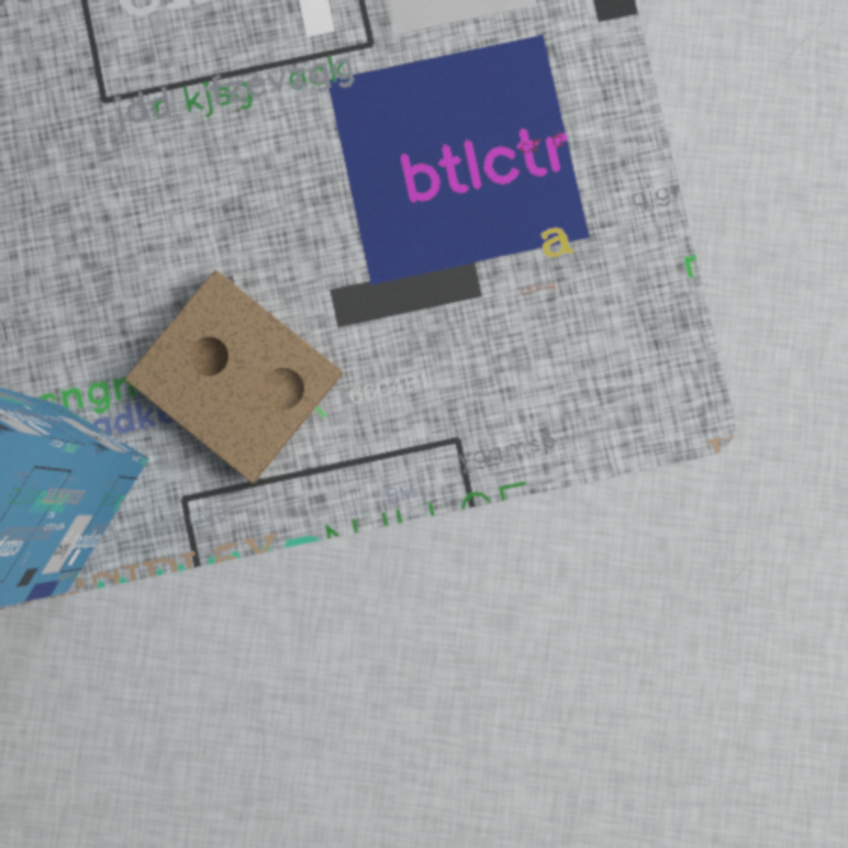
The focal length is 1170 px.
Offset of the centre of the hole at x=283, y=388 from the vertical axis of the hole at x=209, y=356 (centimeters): 3.3
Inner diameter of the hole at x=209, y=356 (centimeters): 1.6
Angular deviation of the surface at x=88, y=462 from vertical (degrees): 0
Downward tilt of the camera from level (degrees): 86
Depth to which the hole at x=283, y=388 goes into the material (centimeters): 0.4
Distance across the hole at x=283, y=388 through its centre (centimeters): 1.7
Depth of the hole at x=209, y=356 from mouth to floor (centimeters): 0.8
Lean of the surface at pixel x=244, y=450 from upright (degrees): 90
